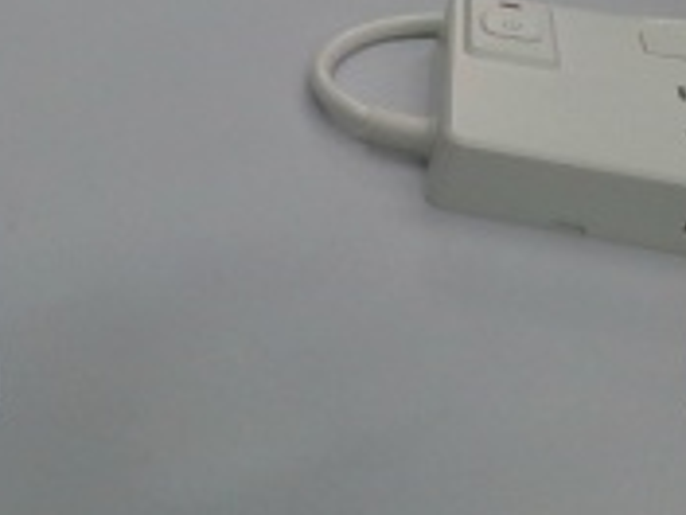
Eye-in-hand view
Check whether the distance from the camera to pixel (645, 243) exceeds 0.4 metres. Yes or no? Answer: no
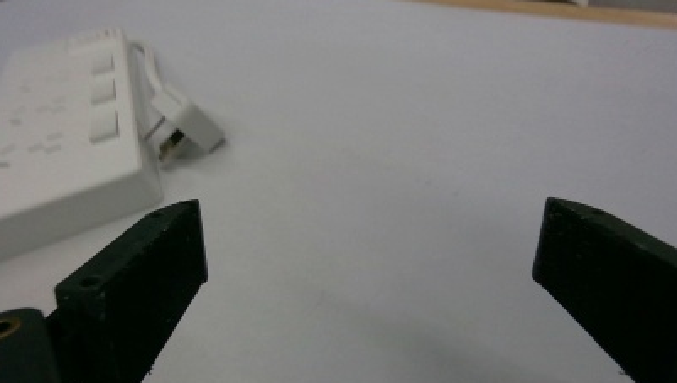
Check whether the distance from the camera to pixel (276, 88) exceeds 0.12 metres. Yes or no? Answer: yes
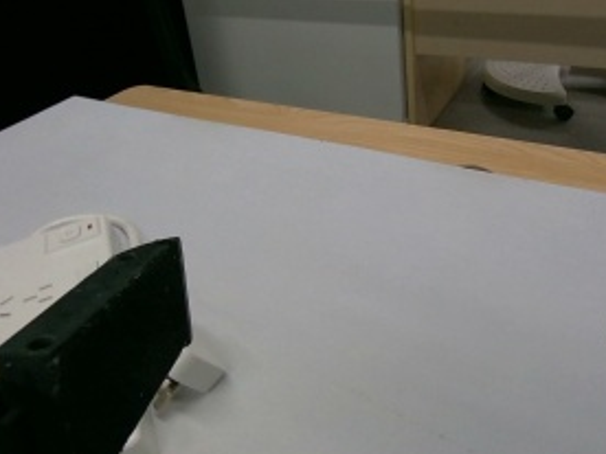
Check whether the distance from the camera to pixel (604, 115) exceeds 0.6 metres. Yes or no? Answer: yes
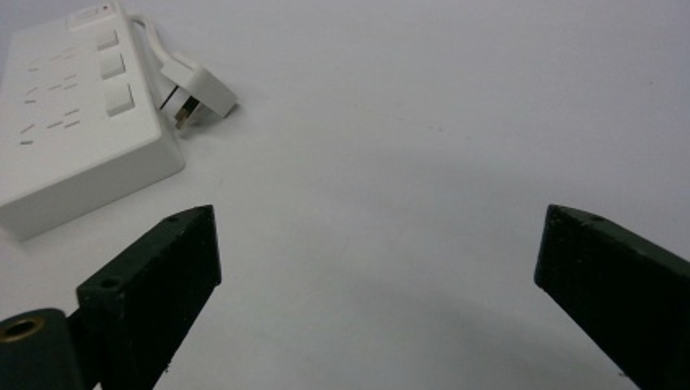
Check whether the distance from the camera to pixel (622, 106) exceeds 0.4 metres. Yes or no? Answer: no
